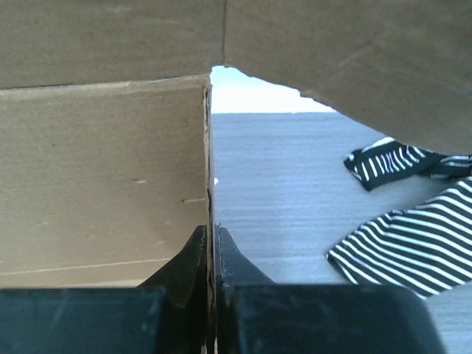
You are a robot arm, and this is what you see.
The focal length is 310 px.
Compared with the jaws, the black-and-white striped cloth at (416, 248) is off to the right.
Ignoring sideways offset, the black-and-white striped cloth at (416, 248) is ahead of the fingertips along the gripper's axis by 6.7 cm.
